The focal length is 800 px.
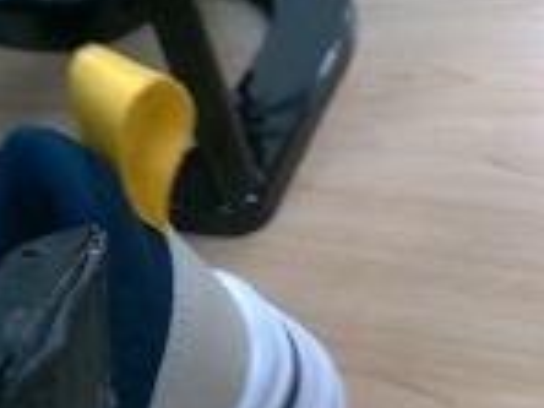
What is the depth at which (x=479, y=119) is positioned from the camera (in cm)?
30.3

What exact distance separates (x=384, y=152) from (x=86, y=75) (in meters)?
0.161

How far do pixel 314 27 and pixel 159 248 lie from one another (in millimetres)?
217

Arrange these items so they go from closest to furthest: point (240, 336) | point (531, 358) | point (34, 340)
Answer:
point (34, 340), point (240, 336), point (531, 358)

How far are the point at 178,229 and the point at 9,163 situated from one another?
0.125 meters

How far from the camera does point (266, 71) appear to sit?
13.45 inches

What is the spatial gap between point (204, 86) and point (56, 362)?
0.594 ft

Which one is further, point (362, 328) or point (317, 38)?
point (317, 38)

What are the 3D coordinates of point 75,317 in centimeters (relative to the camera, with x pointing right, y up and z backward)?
(-2.1, -1.3, -8.7)

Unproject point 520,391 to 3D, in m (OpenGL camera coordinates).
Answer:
(0.067, -0.050, -0.213)

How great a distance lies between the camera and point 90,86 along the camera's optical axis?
0.527ft

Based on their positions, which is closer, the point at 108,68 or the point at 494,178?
the point at 108,68

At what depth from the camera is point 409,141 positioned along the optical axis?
30.3 cm

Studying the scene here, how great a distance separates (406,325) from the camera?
0.782 feet

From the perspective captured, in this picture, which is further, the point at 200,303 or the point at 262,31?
the point at 262,31

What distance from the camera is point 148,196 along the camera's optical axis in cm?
16.7

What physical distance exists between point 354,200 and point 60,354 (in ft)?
0.689

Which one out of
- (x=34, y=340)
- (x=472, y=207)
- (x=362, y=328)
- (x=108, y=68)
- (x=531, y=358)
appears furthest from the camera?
(x=472, y=207)

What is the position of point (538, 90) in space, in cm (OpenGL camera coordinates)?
(10.2, 4.4, -30.8)

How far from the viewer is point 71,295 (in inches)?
3.44

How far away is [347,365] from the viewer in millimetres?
232

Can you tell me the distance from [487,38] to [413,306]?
0.150 m

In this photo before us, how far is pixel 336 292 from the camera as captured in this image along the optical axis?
25.5 centimetres
